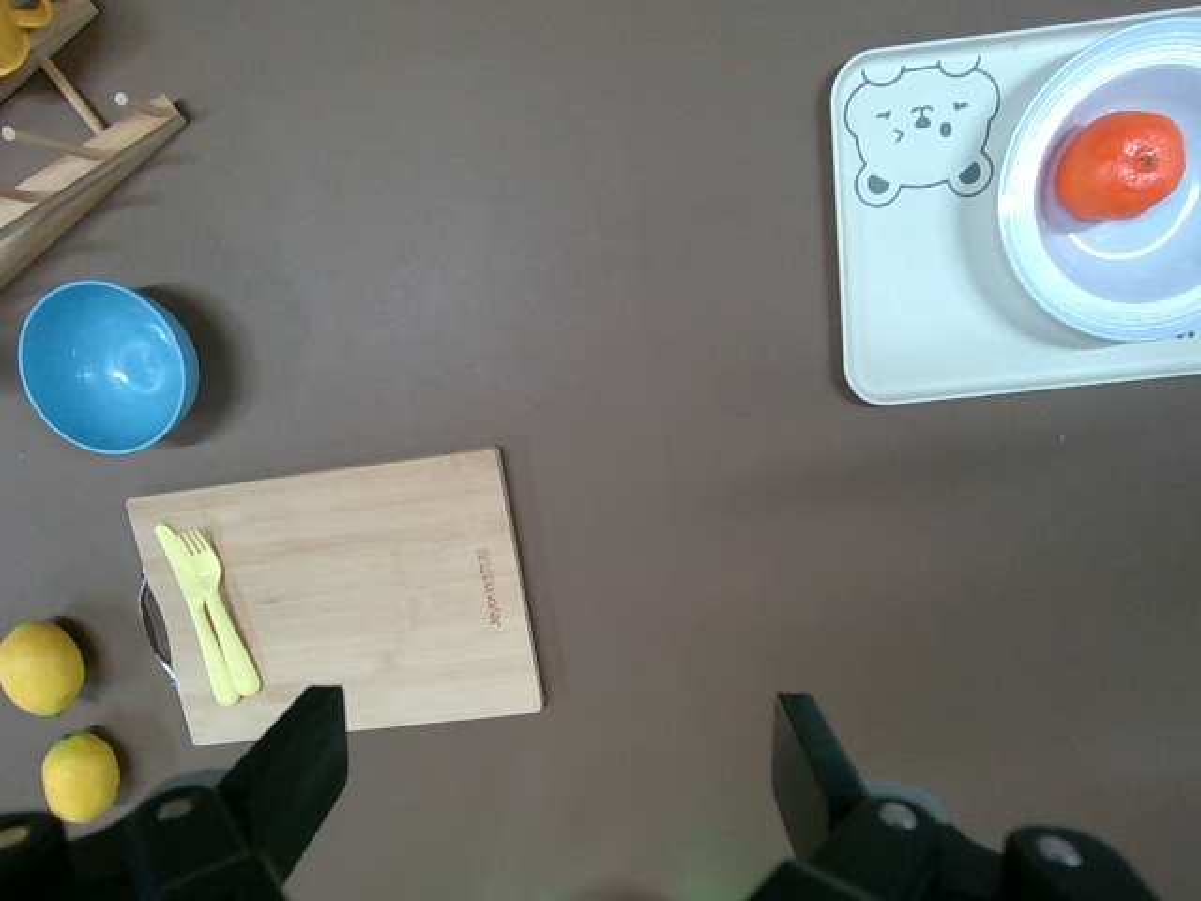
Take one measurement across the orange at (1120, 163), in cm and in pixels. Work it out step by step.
Actual size ≈ 7.4 cm
Edges: (1120, 111), (1120, 220)
Size in the image = 220 - 111 = 109 px
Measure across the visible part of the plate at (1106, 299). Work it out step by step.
Actual size ≈ 21.3 cm
Edges: (1098, 42), (1098, 335)
Size in the image = 335 - 42 = 293 px
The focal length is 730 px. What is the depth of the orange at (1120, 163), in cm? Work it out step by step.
Distance = focal length · actual size / size in the image = 730 · 7.4 / 109 = 49.6 cm
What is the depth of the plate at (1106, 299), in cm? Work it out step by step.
Distance = focal length · actual size / size in the image = 730 · 21.3 / 293 = 53.1 cm
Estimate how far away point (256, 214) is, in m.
0.585
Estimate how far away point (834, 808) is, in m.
0.114
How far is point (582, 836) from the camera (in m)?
0.677
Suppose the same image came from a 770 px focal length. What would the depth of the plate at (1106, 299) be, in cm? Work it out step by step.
Distance = focal length · actual size / size in the image = 770 · 21.3 / 293 = 56.0 cm
